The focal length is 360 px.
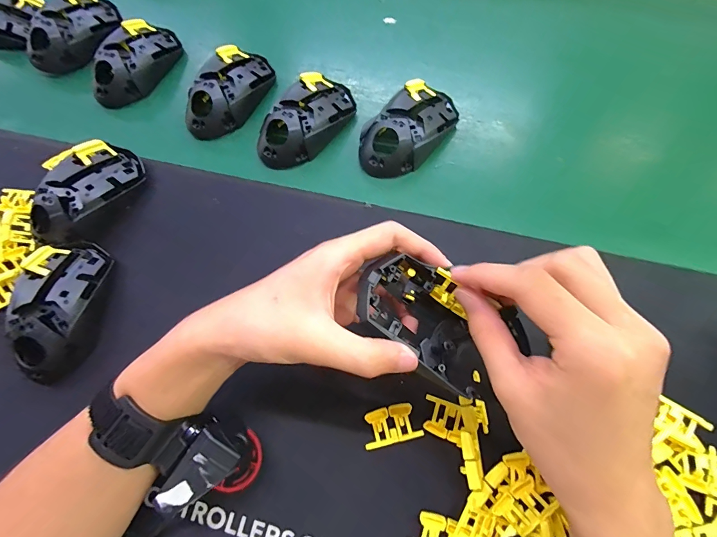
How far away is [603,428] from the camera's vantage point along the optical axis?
168 millimetres

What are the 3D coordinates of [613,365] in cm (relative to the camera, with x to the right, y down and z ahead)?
(11.0, 4.2, 15.6)

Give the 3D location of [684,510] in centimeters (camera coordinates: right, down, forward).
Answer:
(22.0, 16.3, 24.4)

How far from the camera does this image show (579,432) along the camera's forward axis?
16.9cm

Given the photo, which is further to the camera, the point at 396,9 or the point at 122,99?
the point at 396,9

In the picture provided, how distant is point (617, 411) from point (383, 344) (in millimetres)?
112

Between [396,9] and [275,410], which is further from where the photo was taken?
[396,9]

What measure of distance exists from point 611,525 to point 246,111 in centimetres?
44.4

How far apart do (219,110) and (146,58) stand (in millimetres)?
127

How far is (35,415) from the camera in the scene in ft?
1.020

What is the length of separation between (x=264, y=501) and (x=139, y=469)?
0.093m

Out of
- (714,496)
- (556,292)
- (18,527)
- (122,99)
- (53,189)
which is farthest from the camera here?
(122,99)

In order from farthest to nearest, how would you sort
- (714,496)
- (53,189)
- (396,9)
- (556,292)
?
(396,9), (53,189), (714,496), (556,292)

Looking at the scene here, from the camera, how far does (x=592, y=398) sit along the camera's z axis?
16.2 centimetres

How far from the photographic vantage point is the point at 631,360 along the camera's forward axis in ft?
0.510

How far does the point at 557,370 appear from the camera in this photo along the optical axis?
6.67 inches

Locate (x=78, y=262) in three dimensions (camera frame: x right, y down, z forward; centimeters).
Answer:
(-24.4, -0.5, 31.5)

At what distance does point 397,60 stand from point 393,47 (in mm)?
15

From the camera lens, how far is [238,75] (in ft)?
1.250

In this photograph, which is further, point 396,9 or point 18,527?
point 396,9

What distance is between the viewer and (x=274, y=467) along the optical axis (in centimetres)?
28.4

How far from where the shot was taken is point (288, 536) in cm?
26.2

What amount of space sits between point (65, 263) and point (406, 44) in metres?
0.437
